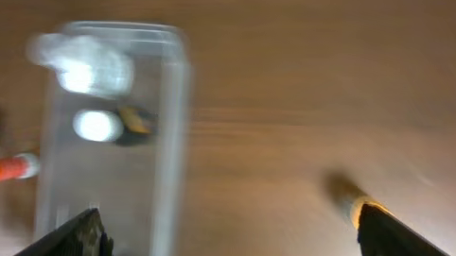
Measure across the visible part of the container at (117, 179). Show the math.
Real span ≈ 20.5 cm
Opposite edges: (41, 145), (183, 156)
Apparent span = √((183 − 41)² + (156 − 145)²) = 142 px
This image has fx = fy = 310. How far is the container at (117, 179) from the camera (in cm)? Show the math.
Depth = focal length × real span / apparent span = 310 × 20.5 / 142 = 44.8 cm
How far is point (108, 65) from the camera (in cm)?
36.9
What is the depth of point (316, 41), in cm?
39.6
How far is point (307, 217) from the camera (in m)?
0.39
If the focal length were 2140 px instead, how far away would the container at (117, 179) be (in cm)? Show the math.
Depth = focal length × real span / apparent span = 2140 × 20.5 / 142 = 308.9 cm
